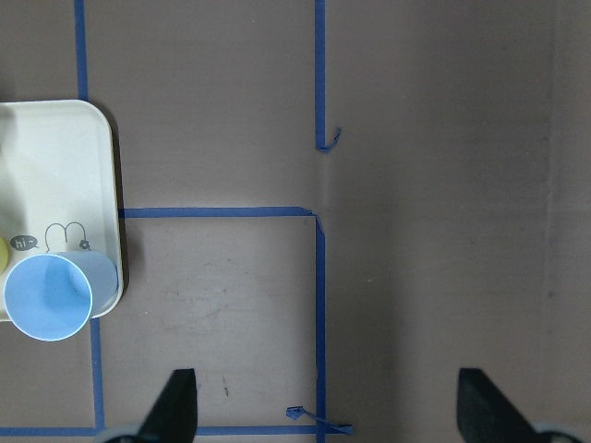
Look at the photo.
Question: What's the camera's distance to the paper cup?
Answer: 42.5 centimeters

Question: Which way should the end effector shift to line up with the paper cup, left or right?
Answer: left

